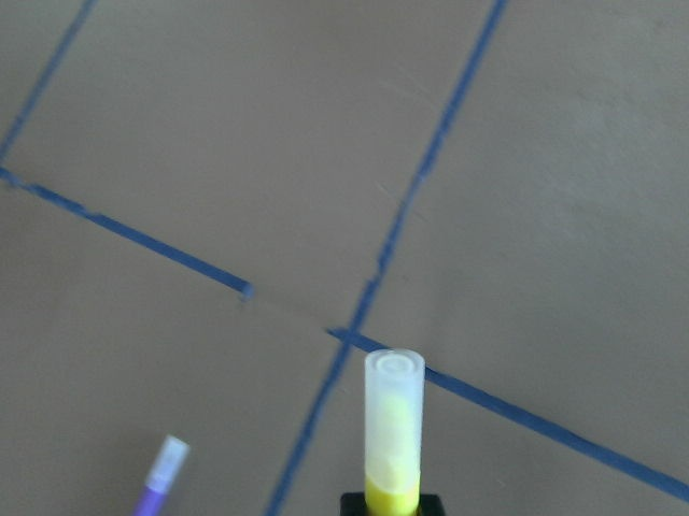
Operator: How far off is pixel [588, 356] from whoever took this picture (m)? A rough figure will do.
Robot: Around 0.34 metres
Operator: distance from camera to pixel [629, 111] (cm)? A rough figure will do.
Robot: Around 38 centimetres
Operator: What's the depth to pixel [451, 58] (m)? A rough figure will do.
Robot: Around 0.42 metres
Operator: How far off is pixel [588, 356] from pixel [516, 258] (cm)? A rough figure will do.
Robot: Around 8 centimetres
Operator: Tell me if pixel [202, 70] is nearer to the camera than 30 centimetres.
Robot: No
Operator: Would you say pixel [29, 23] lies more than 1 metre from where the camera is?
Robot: No
